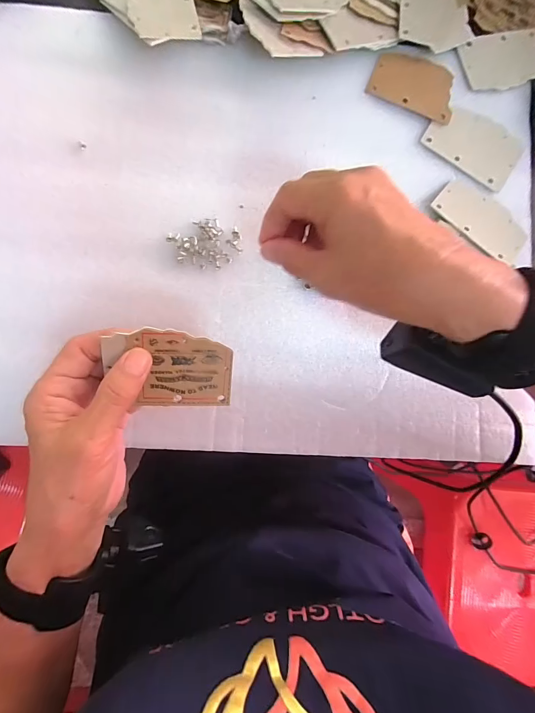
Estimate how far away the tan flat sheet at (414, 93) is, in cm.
31.7
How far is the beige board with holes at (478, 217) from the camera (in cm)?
30.7
